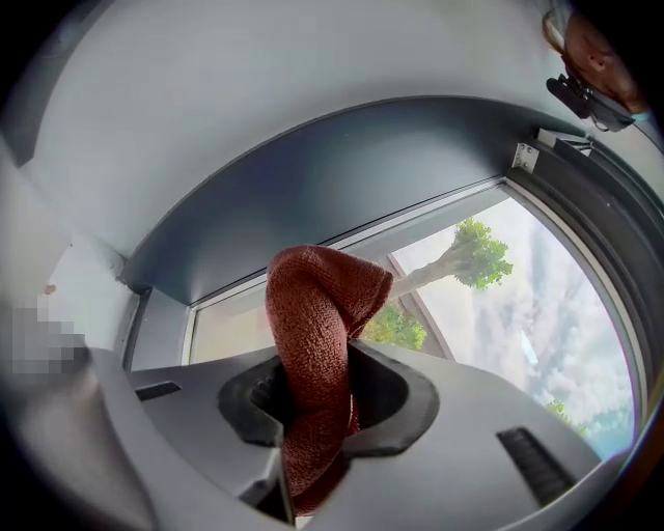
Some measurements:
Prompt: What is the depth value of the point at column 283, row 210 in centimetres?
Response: 13.5 centimetres.

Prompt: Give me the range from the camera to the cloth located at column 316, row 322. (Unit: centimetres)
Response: 7.2 centimetres.

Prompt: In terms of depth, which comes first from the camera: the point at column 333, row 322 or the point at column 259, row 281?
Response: The point at column 333, row 322.

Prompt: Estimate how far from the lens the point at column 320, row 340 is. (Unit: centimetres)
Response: 7.0 centimetres.

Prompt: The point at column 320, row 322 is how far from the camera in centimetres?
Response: 7.2 centimetres.

